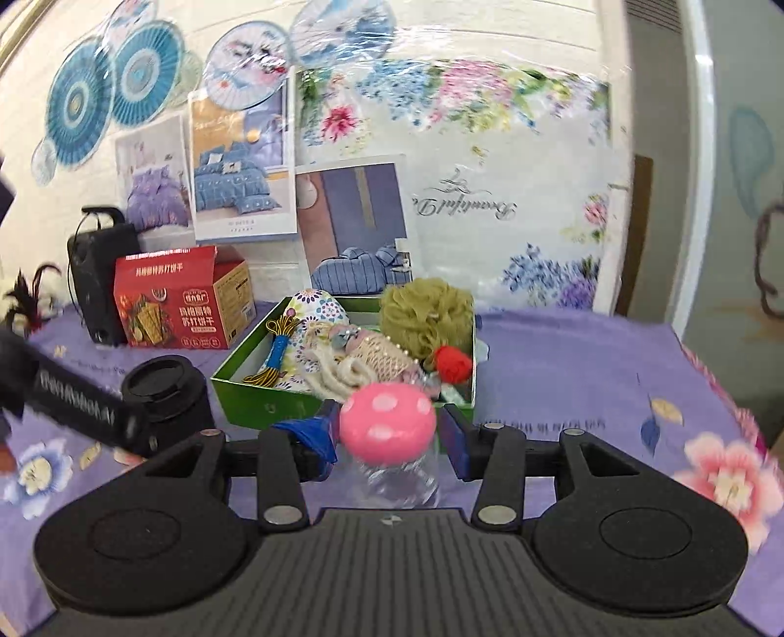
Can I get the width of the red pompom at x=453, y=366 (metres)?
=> 0.038m
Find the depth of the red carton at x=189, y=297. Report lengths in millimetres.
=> Depth: 492mm.
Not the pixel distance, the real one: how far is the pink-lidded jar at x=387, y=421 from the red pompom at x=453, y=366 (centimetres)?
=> Best guess: 15.0cm.
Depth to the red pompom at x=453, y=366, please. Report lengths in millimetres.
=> 354mm.
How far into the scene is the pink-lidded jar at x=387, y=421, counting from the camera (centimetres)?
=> Looks like 21.8cm.
